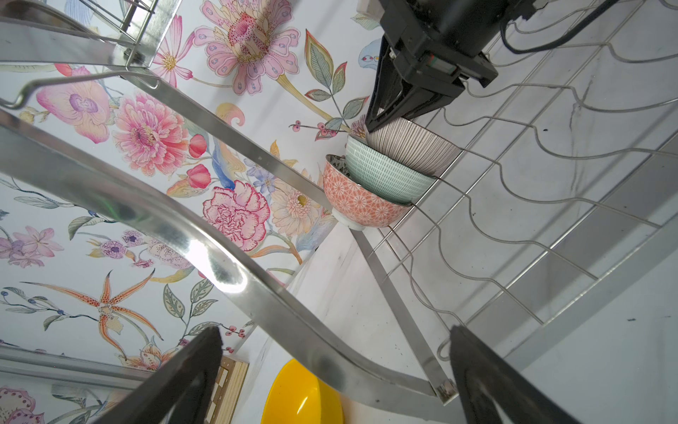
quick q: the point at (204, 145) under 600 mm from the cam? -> Yes.
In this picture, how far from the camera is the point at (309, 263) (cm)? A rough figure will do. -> The camera is 49 cm from the point at (309, 263).
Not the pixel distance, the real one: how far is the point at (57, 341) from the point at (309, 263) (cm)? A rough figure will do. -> 53 cm
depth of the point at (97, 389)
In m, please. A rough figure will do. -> Its depth is about 0.52 m.
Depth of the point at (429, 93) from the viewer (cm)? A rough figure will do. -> Depth: 19 cm.
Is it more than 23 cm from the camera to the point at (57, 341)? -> Yes.
